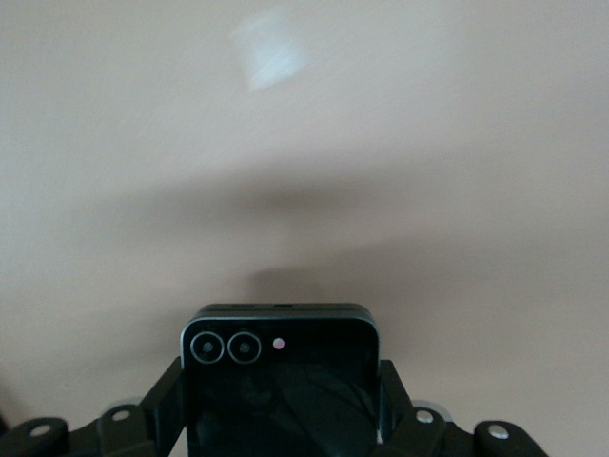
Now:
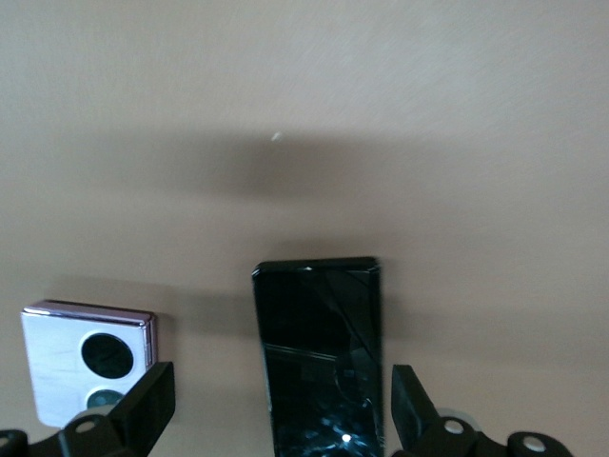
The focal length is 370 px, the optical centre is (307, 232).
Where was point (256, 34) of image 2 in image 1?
out of view
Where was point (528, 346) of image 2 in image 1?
[118, 346]
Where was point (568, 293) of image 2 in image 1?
[117, 287]
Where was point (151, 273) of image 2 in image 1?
out of view
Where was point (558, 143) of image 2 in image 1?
[12, 162]
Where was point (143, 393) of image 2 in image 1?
on the gripper
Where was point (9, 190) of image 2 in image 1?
out of view
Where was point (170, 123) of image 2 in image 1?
out of view
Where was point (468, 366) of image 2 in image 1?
[79, 382]
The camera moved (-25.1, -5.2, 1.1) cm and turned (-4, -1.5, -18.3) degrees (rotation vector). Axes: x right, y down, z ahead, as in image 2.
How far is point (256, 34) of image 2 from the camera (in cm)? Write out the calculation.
In image 1: out of view, so can't triangulate
Depth by eye ≈ 17.4 cm
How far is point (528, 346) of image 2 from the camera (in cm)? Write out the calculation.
In image 1: (118, 346)
Lens distortion: small
Corrected for the turn = (118, 346) rotated by (4, 1.5, 18.3) degrees = (111, 256)
Shift in x = 111 - 528 = -417 px
Pixels from centre = 111 - 307 = -196 px
Depth = (focal length * move right - pixels from centre * move ahead) / shift = (370 * (-25.1) - (-196) * 1.1) / (-417) = (-9287 - (-215.6)) / (-417) = -9071.4 / (-417) = 21.8 cm
